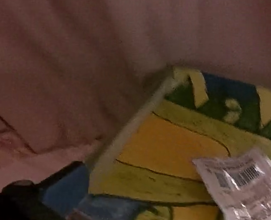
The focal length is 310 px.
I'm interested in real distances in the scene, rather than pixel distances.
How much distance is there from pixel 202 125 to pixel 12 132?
239 millimetres

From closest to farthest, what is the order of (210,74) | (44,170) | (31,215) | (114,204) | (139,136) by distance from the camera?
(31,215) < (114,204) < (44,170) < (139,136) < (210,74)

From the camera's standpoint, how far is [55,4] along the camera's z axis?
14.63 inches

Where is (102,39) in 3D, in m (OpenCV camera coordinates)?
(-0.045, -0.090, 0.397)

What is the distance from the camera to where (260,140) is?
1.147ft

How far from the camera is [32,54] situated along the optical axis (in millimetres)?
393

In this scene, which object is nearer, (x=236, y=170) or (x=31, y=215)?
(x=31, y=215)

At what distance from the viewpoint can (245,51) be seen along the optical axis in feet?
1.26

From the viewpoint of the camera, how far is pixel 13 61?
15.06 inches

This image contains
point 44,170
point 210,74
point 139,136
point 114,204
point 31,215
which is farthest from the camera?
point 210,74

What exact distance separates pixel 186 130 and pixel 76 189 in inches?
10.31

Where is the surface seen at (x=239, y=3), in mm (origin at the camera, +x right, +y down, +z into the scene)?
(128, -133, 357)

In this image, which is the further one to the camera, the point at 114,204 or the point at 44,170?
the point at 44,170

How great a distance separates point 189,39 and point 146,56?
6.2 cm

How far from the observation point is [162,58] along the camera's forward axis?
0.41 m

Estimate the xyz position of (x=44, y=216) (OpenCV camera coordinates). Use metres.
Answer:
(-0.026, 0.030, 0.082)

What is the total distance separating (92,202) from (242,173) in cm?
15.9

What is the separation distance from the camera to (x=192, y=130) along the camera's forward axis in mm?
370

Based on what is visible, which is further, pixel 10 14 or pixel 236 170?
pixel 10 14

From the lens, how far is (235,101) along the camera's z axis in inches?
15.25

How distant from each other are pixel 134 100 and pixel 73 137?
10.2 centimetres

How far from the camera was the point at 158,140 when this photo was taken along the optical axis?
36.3 centimetres

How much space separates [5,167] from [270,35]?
1.170 feet
